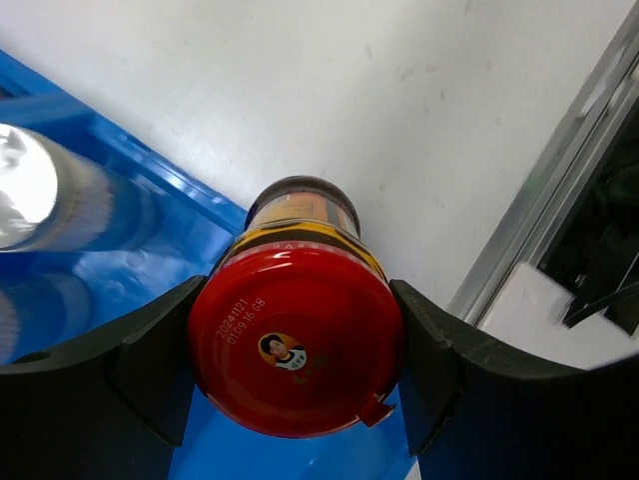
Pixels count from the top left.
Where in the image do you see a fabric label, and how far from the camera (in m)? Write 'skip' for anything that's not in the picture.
skip
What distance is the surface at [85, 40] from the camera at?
Seen from the camera, the surface at [85, 40] lies at a depth of 0.321 metres.
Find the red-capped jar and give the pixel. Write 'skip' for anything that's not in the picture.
[297, 345]
